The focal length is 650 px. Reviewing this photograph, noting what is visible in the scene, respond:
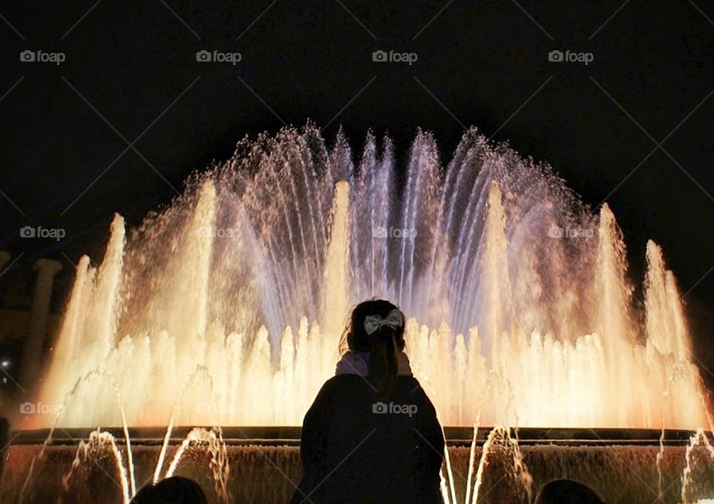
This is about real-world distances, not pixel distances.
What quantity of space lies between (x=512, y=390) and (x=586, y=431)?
6974 mm

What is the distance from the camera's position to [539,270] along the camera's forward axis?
2114cm

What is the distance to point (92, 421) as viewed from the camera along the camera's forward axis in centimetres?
1472

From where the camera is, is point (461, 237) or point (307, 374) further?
point (461, 237)

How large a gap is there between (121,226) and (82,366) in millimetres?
4133

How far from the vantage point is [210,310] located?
19407mm

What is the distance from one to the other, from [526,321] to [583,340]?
3.51 metres

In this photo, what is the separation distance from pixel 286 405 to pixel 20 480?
6.76 meters

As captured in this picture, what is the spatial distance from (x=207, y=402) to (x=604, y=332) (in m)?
11.0

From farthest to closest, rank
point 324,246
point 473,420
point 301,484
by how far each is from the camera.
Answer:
point 324,246 → point 473,420 → point 301,484

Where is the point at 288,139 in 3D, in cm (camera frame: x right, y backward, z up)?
(-199, -1916, 328)

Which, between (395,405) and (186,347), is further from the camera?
(186,347)

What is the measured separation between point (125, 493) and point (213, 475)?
1.25m

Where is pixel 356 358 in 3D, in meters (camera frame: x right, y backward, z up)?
(0.00, -3.01, -0.49)

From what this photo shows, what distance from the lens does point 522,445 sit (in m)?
8.32

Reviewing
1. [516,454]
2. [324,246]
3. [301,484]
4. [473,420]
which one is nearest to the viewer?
[301,484]

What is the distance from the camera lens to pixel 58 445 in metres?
8.44

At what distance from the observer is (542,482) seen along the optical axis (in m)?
8.23

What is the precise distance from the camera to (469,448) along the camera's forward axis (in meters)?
8.31

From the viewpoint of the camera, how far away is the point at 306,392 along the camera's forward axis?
14.5 meters

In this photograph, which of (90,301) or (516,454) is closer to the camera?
(516,454)

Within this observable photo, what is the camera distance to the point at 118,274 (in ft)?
62.9

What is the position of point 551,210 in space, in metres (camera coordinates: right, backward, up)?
(5.99, -19.93, 1.27)
